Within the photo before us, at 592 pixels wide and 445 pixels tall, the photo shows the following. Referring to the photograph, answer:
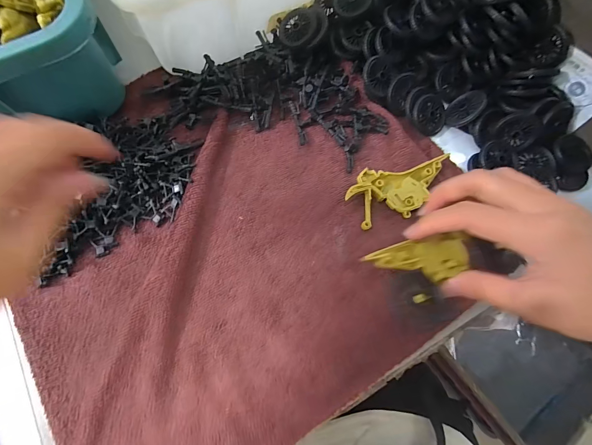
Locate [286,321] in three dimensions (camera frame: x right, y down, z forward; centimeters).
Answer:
(-0.8, 8.0, 24.1)

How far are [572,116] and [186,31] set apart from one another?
37.0 centimetres

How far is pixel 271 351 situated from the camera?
23.4 cm

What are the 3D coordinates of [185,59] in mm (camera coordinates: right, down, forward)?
(-105, -154, 276)

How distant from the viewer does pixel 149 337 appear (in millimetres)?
227

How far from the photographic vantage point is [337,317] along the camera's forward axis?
0.802 ft

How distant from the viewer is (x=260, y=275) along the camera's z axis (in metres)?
0.251

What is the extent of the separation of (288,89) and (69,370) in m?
0.308

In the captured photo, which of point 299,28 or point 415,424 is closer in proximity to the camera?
point 299,28

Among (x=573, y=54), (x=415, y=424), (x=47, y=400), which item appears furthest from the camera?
(x=415, y=424)

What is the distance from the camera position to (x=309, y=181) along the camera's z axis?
0.917 ft

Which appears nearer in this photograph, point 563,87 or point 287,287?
point 287,287

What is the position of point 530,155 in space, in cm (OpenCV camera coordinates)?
(22.8, -6.5, 29.4)

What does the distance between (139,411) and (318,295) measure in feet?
0.520

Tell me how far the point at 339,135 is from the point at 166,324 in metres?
0.226

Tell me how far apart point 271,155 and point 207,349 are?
0.586 ft

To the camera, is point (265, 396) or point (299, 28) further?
point (299, 28)

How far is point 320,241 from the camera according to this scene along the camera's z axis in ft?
0.863

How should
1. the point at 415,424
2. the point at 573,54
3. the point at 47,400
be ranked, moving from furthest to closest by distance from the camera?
the point at 415,424
the point at 573,54
the point at 47,400

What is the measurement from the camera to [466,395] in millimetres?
774

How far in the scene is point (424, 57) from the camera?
0.999 ft

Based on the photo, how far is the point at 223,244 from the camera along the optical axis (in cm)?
25.6

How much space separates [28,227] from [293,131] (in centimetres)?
22.1
